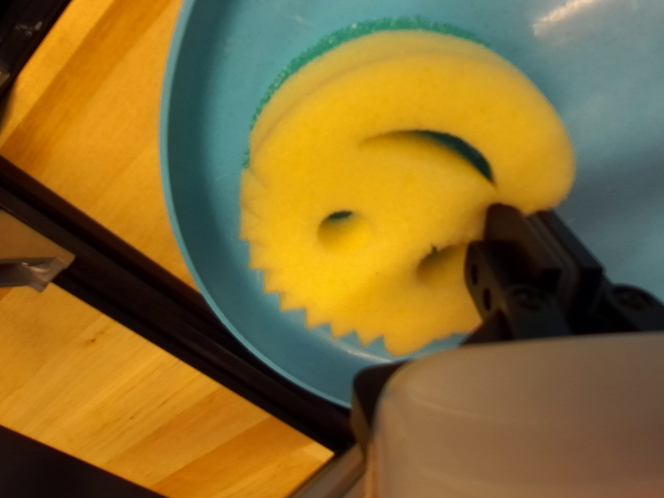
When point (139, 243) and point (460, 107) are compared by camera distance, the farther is point (139, 243).
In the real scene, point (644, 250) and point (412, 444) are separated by eighteen centimetres, point to point.
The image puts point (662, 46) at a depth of fifteen centimetres.
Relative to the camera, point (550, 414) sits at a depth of seven centimetres.
